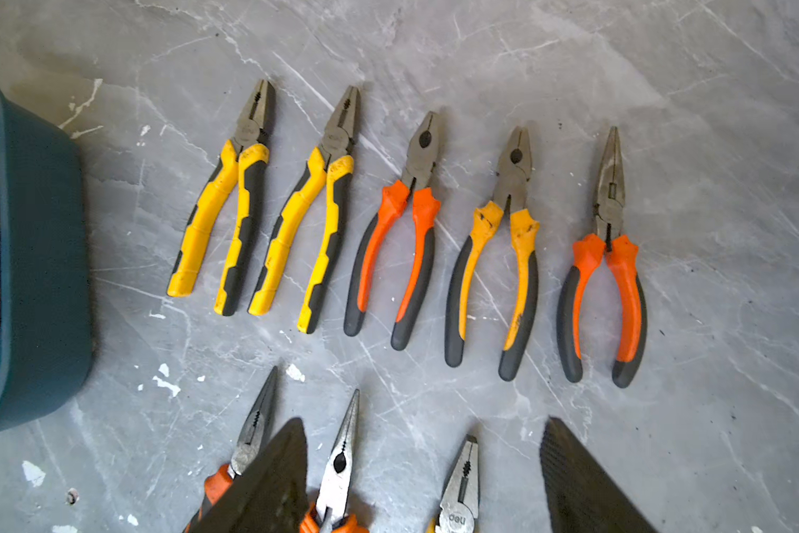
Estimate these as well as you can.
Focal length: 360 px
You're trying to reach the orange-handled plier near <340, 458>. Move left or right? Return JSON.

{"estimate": "left"}

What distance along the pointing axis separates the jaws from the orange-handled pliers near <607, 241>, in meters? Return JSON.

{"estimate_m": 0.158}

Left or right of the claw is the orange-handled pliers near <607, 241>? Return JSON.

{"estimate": "right"}

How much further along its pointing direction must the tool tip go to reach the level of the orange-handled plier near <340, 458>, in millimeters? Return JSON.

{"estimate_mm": 86}

